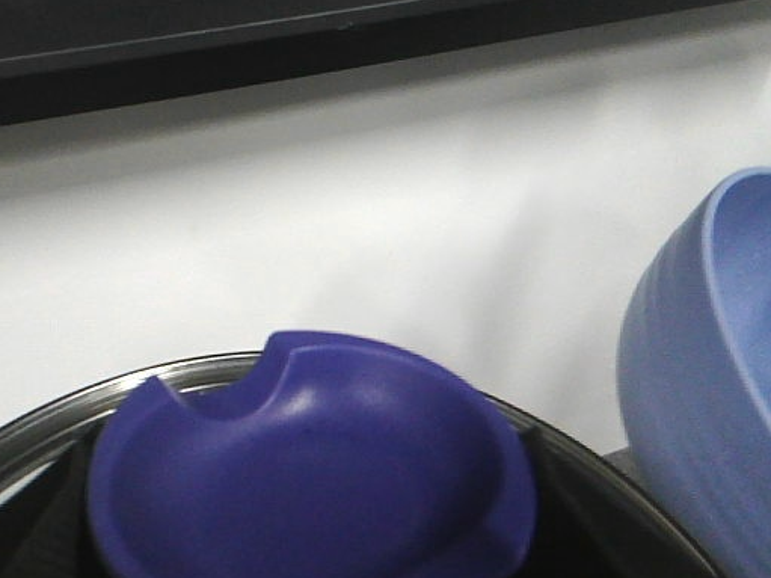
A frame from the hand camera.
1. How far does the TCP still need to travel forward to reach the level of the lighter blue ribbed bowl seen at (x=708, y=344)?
approx. 0.062 metres
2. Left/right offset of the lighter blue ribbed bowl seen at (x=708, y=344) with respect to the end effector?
right: 0.095 metres
